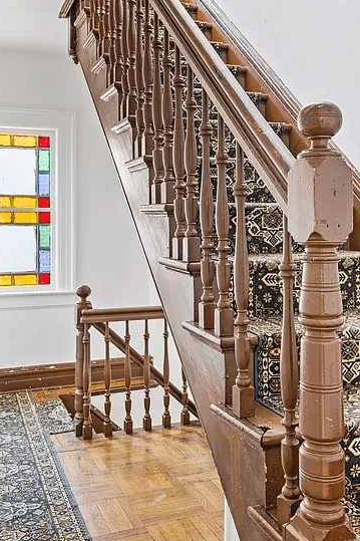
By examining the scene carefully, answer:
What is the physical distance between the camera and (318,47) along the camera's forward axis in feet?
9.18

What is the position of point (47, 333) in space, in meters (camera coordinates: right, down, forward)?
(-1.13, 0.54, 4.97)

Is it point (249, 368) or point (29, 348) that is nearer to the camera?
point (249, 368)

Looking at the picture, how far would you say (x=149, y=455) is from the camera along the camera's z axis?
11.5ft

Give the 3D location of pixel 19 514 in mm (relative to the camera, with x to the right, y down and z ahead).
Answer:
(-773, 1170, 2859)

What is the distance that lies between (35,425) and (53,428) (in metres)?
0.15

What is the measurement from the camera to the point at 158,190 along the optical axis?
2.30m

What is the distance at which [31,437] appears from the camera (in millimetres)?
3868

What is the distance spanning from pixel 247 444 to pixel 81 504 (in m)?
1.69

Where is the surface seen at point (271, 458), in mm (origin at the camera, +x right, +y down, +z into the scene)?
(230, 470, 1483)

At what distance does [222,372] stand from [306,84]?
1.82 m

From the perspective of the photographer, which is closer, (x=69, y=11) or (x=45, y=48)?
(x=69, y=11)

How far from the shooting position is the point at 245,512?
1.59 meters

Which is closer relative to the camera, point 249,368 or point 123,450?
point 249,368

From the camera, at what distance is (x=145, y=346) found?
386 centimetres

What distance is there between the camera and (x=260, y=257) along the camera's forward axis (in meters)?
2.21

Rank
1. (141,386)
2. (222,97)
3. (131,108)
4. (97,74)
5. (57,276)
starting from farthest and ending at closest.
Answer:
(57,276)
(141,386)
(97,74)
(131,108)
(222,97)

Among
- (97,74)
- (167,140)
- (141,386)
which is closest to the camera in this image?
(167,140)

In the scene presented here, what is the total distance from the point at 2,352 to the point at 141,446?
1.76 metres

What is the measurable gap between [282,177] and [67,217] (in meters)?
3.88

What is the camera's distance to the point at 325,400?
1221 mm

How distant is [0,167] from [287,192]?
13.1 feet

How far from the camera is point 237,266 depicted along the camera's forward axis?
1606 mm
